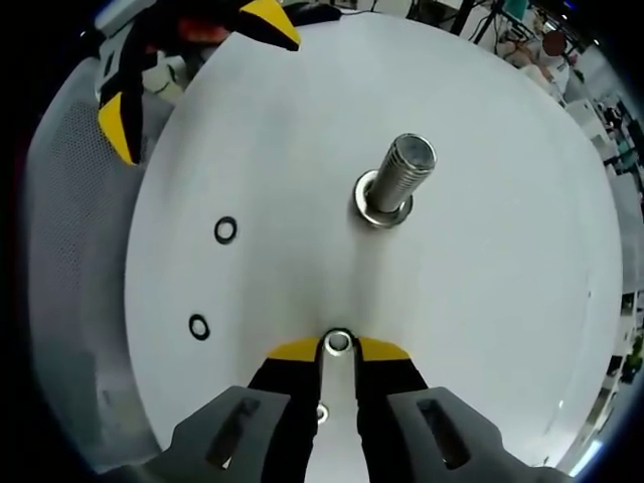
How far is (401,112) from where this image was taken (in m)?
0.151

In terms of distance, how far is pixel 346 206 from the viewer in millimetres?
137

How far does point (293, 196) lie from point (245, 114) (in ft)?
0.317

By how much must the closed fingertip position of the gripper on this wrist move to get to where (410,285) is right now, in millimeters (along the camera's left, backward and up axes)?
(-48, -4, 37)

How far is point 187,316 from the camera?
0.125m

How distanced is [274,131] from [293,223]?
0.079 m

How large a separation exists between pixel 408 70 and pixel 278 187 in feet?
0.642

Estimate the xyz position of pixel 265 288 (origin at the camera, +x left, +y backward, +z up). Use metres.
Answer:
(0.040, -0.129, -0.026)

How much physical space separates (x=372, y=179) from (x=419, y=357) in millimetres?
122

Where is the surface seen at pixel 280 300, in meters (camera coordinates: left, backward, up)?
(0.030, -0.128, -0.034)

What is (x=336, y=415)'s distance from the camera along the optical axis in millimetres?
115

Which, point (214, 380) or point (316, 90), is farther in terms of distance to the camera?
point (316, 90)

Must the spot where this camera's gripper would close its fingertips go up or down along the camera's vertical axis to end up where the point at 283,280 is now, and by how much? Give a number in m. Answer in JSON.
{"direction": "up", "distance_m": 0.041}

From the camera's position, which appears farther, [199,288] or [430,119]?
[430,119]

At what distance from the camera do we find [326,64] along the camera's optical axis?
161mm

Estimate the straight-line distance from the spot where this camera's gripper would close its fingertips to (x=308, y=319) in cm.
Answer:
2.4

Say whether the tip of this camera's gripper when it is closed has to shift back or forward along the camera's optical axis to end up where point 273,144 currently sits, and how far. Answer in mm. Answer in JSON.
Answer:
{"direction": "forward", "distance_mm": 19}

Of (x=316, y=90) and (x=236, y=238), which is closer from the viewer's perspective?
(x=236, y=238)

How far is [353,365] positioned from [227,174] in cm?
16.0

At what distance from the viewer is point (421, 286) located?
129 millimetres

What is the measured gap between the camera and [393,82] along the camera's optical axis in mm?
158

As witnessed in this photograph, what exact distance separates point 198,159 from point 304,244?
4.62 inches

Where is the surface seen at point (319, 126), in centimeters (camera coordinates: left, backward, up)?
(0.7, -14.7, 9.3)

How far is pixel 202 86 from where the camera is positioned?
0.526ft

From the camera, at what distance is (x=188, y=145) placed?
0.146 meters
